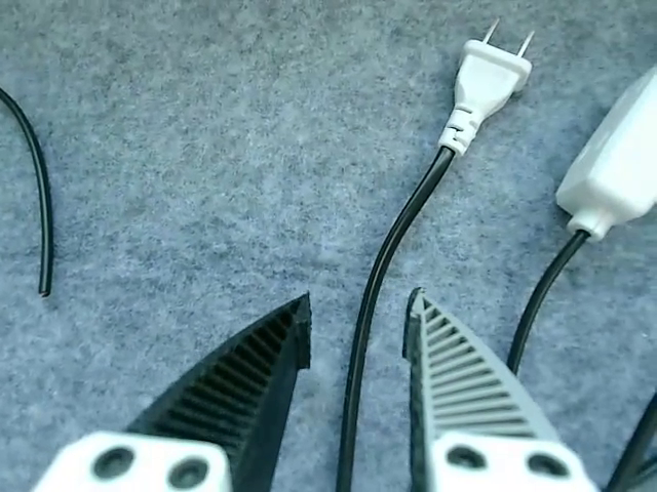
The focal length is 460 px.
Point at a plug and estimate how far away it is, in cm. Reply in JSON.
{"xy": [491, 74], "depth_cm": 15.4}
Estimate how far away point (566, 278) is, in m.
0.148
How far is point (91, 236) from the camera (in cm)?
15.9
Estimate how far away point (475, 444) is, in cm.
7.6
